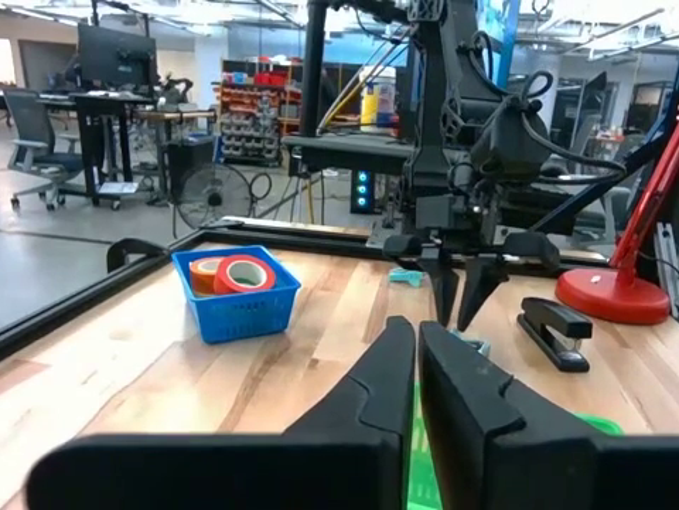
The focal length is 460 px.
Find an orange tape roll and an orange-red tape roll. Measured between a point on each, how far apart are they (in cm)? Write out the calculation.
Orange tape roll: at (202, 268), depth ≈ 48.8 cm
Orange-red tape roll: at (246, 275), depth ≈ 49.0 cm
Gap in the image plane ≈ 4.7 cm
Depth gap = 49.0 - 48.8 = 0.2 cm
Distance = √(gap in the image plane² + depth gap²) = √(4.7² + 0.2²) = 4.7 cm
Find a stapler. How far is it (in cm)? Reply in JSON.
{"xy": [545, 313], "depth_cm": 49.0}
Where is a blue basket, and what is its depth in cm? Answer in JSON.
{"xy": [234, 316], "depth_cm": 44.8}
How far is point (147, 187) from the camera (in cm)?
354.1
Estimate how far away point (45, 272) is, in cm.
236.0
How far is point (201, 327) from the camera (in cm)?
43.5
